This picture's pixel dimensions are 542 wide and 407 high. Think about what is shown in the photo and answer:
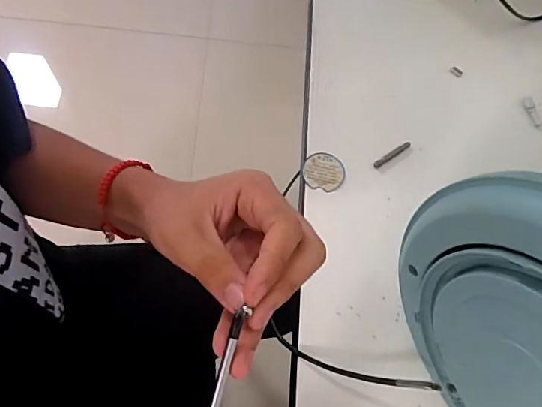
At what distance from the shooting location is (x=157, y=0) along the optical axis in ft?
6.526

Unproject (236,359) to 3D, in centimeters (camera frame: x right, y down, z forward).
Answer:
(-1.7, 7.7, 22.9)

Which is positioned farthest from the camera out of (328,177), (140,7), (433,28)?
(140,7)

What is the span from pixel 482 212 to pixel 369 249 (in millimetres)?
180

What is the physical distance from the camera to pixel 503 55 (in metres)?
0.556

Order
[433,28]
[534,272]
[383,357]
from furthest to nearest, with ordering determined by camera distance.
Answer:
[433,28], [383,357], [534,272]

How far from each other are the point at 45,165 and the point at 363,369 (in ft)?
1.008

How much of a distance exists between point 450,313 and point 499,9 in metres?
0.434

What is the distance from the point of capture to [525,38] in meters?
0.564

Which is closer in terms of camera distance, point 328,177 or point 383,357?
point 383,357

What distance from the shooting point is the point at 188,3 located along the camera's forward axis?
6.678ft

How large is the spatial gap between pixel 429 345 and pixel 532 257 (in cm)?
13.4

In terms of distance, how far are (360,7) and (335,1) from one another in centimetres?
3.3

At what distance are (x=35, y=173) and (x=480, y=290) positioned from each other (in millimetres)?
336

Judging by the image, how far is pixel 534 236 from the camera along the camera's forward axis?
9.55 inches

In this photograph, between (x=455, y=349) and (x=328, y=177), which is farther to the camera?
(x=328, y=177)

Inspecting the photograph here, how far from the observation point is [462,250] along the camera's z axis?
292mm

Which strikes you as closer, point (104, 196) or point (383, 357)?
point (104, 196)

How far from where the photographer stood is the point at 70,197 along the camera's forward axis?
35.8cm

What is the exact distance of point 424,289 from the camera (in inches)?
13.25

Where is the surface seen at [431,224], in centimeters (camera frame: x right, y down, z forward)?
(11.0, 1.4, 31.6)

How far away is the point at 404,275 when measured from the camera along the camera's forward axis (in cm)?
36.2

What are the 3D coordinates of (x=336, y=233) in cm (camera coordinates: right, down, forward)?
(6.3, 2.9, 44.5)
